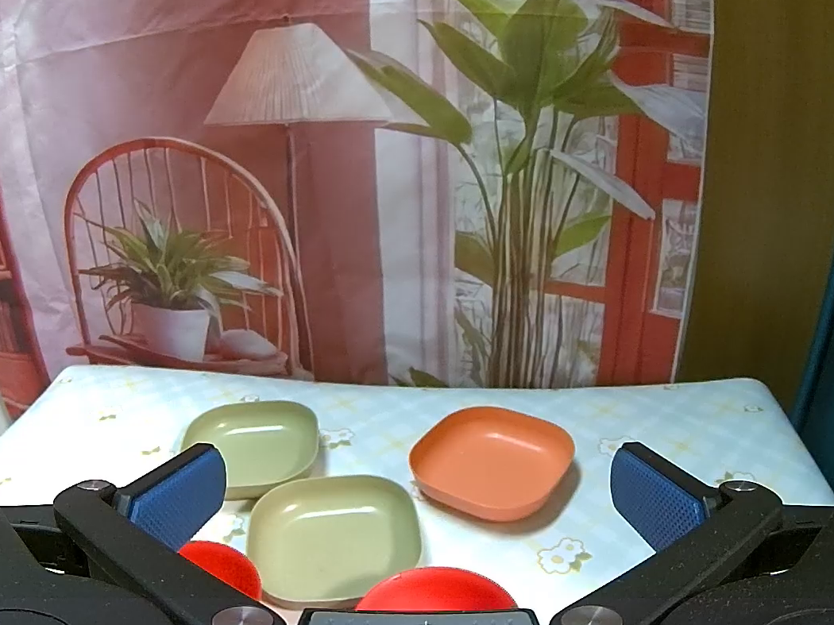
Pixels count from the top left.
**Question:** Would a 300 mm gap between the fingers be wide enough for the orange plate located at x=492, y=464? Yes or no?
**Answer:** yes

**Question:** the move from the red bowl located at x=426, y=589 to the orange plate located at x=492, y=464 in camera left/right, up/down, forward/back? (Unit: mm) Use signs: + is right and up and forward.
**Answer:** (+67, +41, +188)

